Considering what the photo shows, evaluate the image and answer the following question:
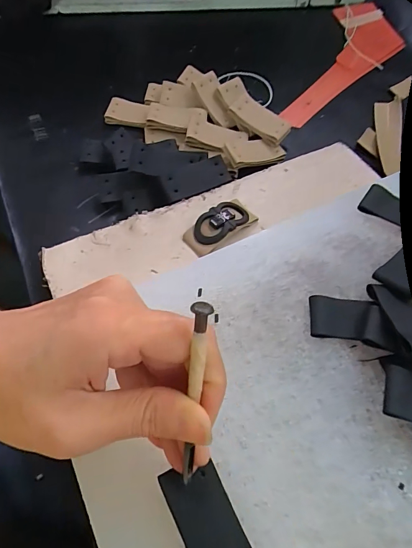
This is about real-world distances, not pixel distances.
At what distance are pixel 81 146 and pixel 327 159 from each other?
245mm

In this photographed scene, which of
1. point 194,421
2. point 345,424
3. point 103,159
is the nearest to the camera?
point 194,421

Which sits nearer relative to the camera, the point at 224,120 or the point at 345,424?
the point at 345,424

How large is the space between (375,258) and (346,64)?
13.60 inches

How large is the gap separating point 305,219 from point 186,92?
0.224 m

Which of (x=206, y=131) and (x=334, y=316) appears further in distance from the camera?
(x=206, y=131)

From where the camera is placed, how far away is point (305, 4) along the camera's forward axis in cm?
56.0

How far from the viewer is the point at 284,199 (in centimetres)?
33.2

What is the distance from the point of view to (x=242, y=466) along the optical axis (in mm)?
196

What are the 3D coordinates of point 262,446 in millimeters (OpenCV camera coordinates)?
(30, 93, 202)

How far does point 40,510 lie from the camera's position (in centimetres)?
28.5

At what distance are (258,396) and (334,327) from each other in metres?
0.064

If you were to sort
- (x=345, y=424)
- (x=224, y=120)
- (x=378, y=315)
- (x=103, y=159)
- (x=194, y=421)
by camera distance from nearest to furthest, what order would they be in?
(x=194, y=421)
(x=345, y=424)
(x=378, y=315)
(x=103, y=159)
(x=224, y=120)

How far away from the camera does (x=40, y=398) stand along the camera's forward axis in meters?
0.135

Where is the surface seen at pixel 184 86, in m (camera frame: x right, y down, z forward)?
(-0.024, -0.208, 0.407)

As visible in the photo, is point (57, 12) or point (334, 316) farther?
point (57, 12)

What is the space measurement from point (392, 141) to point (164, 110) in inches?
9.65

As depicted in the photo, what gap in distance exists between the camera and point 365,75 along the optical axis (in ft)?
1.548

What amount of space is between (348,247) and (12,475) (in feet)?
1.027

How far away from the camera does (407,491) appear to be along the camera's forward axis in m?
0.192

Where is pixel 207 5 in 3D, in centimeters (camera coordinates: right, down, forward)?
(0.3, -41.4, 56.2)

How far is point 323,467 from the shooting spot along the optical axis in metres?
0.197

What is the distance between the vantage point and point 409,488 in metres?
0.193
